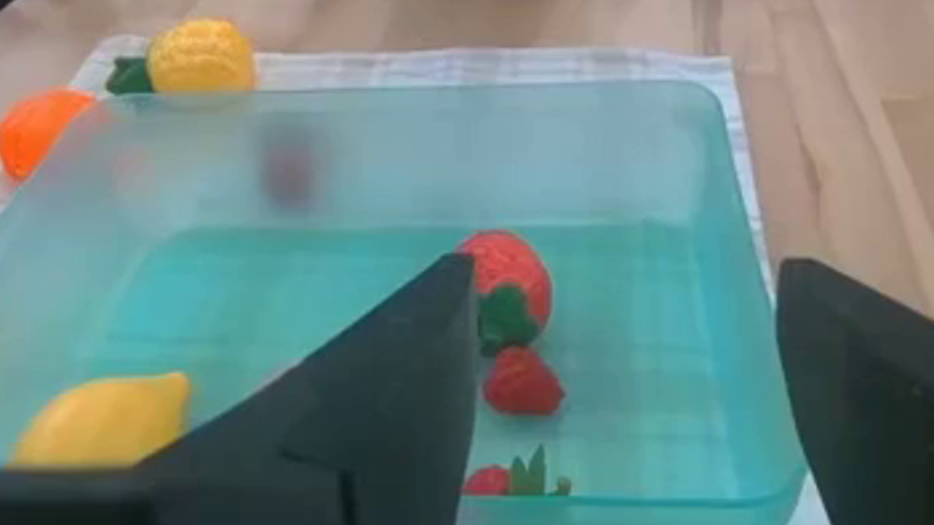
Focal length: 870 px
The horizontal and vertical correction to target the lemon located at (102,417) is 14.0 cm left and 10.3 cm down.
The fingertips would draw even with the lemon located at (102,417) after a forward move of 12.0 cm.
